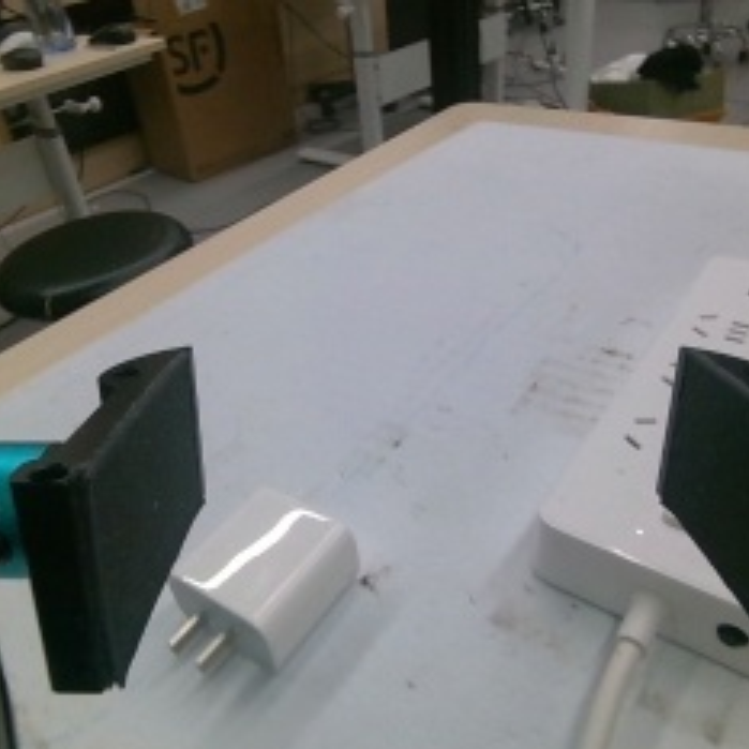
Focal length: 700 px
If the camera were centred on the power strip and should pan to centre the adapter, which pan direction would be an error, left or right?
1. right
2. left
1.
Which way would a fan aimed from the power strip at the adapter push the air, left or right as seen by the camera?
1. right
2. left
2.
